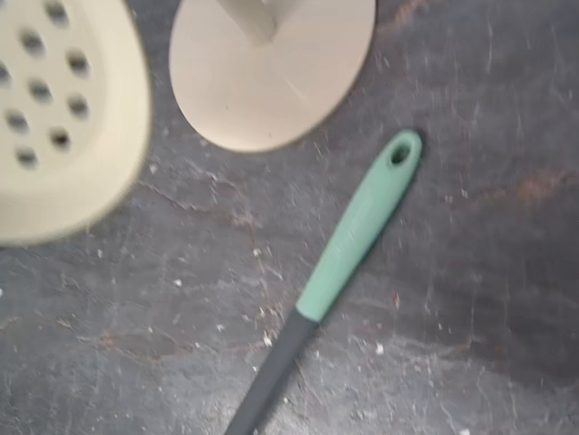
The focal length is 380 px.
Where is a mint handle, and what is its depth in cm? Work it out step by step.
Position in the image: (385, 182)
Endpoints: (306, 317), (416, 131)
Size in pixels = √((416 − 306)² + (317 − 131)²) = 216 px
Actual size ≈ 10.5 cm
Distance = focal length × actual size / size in pixels = 380 × 10.5 / 216 = 18.5 cm
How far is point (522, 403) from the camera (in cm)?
17.5
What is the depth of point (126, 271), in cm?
26.0
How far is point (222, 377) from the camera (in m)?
0.228
